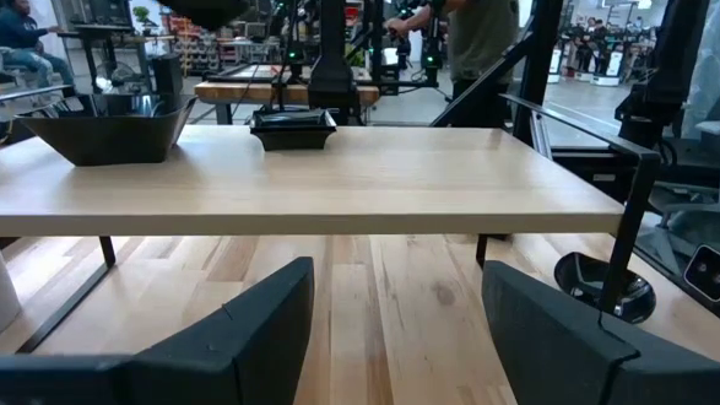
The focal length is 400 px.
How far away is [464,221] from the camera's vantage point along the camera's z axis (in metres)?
0.221

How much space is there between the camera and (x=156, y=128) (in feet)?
0.892

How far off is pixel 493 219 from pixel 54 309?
398mm

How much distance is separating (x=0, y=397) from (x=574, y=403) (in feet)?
0.254

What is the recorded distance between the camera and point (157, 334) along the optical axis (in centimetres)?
33.5

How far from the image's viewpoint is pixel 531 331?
8.0 cm

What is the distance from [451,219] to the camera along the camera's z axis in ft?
0.724

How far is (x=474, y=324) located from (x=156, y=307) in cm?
29.3

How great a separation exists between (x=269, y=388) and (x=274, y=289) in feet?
0.066

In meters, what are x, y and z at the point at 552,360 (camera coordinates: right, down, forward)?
(0.036, 0.030, 0.073)

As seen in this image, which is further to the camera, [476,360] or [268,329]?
[476,360]

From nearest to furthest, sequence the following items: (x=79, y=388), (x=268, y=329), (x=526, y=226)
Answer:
1. (x=79, y=388)
2. (x=268, y=329)
3. (x=526, y=226)

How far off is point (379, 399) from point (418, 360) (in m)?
0.050

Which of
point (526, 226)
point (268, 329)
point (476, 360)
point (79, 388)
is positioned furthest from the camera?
point (476, 360)

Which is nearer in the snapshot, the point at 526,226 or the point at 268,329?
the point at 268,329

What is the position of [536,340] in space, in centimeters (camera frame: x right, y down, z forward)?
(3.6, 2.8, 7.8)

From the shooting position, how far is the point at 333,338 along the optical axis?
0.340 m

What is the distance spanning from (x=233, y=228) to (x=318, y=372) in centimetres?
15.1

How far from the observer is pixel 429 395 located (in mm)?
286

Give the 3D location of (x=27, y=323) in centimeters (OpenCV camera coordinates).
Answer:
(-29.2, 10.6, 35.2)

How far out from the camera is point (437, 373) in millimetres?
304

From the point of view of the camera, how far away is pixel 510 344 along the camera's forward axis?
8.9 centimetres

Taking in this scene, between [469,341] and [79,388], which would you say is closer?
[79,388]
